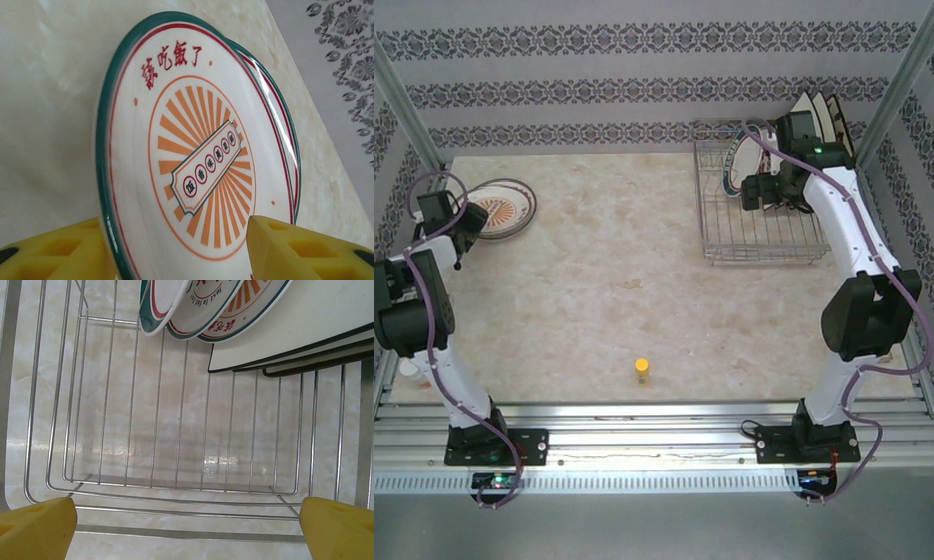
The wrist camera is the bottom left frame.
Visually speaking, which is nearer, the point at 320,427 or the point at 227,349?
the point at 227,349

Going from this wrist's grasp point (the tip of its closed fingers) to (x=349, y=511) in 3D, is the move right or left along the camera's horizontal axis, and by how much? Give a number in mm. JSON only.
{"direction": "right", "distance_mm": 54}

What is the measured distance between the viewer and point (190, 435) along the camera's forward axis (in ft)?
0.98

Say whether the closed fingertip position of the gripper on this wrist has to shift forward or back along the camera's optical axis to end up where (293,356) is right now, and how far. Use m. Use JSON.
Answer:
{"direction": "forward", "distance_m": 0.104}

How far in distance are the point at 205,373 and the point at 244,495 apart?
0.17 m

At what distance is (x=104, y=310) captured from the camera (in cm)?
29.7

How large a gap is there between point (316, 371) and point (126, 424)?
25.8cm

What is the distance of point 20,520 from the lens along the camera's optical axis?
7.0 cm

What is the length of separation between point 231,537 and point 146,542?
145mm

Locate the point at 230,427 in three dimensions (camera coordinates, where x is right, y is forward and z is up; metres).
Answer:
(0.057, 0.301, -0.007)

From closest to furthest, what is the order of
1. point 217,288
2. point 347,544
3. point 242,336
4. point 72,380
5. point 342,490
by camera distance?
point 347,544
point 217,288
point 242,336
point 72,380
point 342,490

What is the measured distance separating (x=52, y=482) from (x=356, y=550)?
1.020 ft

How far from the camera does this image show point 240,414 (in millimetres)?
305

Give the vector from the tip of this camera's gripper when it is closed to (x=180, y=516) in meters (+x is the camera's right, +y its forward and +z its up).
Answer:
(-0.009, 0.201, -0.086)

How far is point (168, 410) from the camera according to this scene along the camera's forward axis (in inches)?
11.75

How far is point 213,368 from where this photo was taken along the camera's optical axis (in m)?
0.26

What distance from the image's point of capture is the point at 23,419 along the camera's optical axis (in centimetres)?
28.5

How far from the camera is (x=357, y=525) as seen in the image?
67 millimetres

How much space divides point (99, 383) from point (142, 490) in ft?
0.49

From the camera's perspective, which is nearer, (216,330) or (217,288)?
(217,288)

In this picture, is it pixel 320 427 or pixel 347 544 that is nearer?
pixel 347 544

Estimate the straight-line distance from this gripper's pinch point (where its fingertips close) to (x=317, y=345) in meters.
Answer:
0.15

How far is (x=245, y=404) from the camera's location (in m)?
0.31

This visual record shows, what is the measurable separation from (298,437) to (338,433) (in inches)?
2.34

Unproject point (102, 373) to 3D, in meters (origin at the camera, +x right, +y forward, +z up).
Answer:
(-0.109, 0.294, 0.063)

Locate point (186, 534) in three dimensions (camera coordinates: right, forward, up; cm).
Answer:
(-0.1, 19.0, -9.3)

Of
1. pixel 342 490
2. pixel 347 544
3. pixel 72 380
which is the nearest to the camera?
pixel 347 544
